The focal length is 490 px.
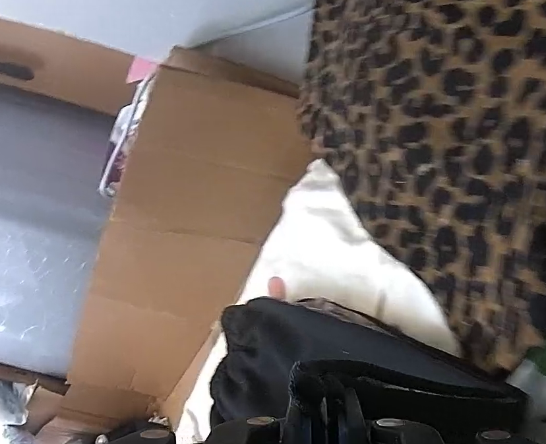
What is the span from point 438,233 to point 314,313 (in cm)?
14.6

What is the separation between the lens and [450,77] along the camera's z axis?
0.268 metres

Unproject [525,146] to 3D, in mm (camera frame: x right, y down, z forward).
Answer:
(124, -41, 222)

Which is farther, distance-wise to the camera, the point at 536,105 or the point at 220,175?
the point at 220,175

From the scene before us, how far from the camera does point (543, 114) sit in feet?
0.701

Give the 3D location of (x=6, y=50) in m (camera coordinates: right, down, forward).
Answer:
(-0.492, -0.325, 0.771)

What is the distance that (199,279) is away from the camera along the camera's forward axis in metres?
0.721

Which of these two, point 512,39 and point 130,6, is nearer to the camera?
point 512,39

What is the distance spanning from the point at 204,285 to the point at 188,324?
10.9cm

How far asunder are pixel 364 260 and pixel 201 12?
30.3 cm

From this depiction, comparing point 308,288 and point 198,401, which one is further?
point 198,401

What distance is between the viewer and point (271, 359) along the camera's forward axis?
1.472ft

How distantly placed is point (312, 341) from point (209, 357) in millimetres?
388

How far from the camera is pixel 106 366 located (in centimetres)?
89.4

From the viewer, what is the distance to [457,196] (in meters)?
0.265

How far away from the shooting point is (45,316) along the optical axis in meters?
0.841

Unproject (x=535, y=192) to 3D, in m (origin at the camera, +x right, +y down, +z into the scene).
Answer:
(0.125, -0.017, 0.214)

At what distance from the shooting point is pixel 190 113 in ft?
1.678

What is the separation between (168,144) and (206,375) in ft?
1.189

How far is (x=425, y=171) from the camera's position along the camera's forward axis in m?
0.278

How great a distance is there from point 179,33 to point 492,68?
35.1cm

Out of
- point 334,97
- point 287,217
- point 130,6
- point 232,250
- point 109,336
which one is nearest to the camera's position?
point 334,97

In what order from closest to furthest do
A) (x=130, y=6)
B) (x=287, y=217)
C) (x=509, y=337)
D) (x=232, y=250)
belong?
(x=509, y=337), (x=130, y=6), (x=287, y=217), (x=232, y=250)
